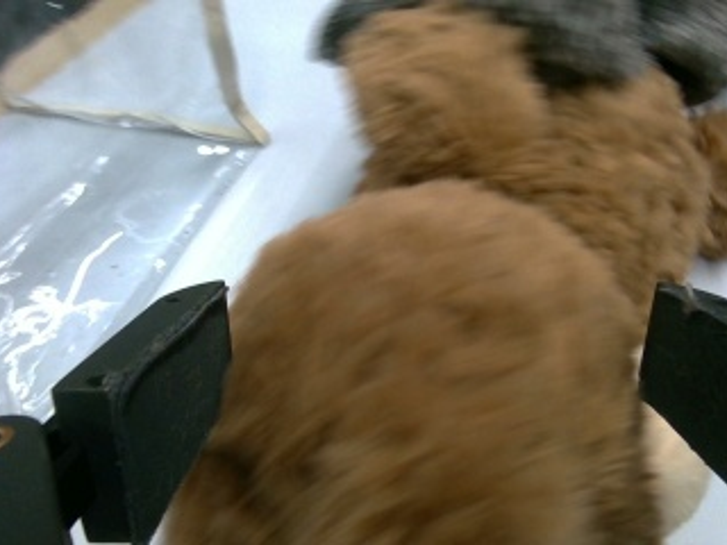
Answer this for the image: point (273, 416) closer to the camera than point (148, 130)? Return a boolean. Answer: true
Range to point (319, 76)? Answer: I'd estimate 14.5 inches.
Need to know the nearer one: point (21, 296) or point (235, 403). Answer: Pretty sure it's point (235, 403).
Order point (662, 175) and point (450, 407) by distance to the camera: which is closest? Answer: Point (450, 407) is nearer.
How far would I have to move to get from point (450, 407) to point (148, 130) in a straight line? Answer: Around 12.8 inches, point to point.
